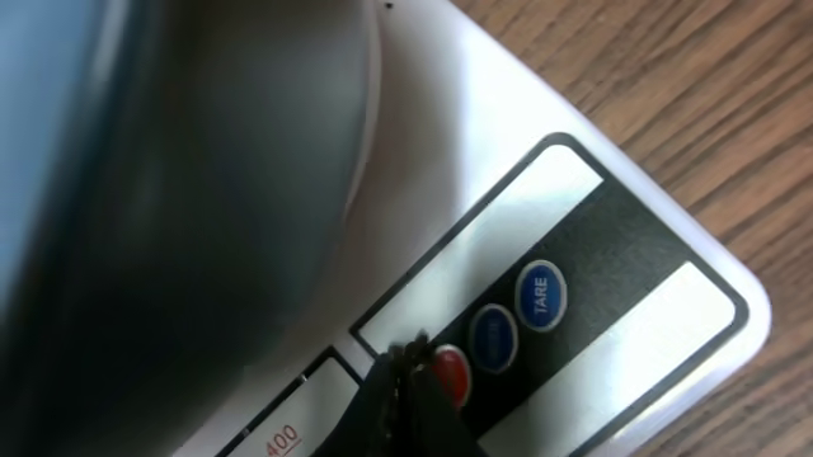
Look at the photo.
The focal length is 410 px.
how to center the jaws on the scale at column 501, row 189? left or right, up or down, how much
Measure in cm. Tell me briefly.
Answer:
I'd say 2.2 cm right and 3.9 cm up.
